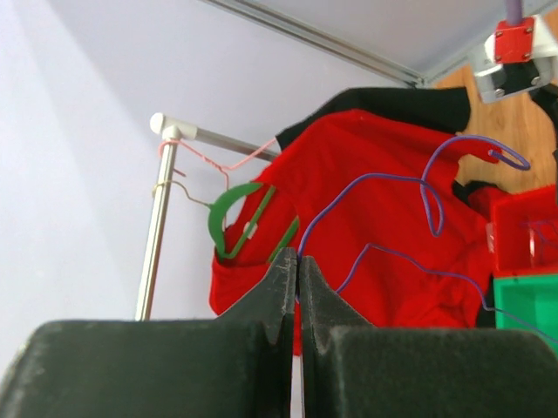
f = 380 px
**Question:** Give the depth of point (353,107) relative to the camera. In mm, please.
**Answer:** That's 514 mm.

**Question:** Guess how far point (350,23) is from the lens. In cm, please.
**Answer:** Maybe 82.4 cm.

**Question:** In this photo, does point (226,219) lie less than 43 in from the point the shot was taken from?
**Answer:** Yes

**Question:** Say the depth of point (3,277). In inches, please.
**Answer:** Approximately 23.2 in.

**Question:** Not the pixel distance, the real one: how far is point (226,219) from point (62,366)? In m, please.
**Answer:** ~0.565 m

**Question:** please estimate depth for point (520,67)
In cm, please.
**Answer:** Somewhere near 20.3 cm.

